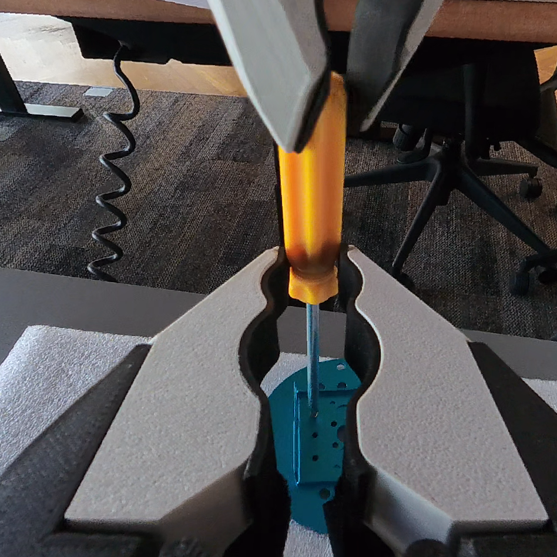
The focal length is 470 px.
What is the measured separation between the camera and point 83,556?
61mm

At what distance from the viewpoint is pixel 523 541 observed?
2.27 inches

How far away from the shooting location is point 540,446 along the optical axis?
69mm

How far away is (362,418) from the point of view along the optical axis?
3.02 inches

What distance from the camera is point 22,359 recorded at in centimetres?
25.2

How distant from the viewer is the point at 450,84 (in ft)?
3.033

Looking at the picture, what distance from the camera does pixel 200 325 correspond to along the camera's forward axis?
0.102 meters
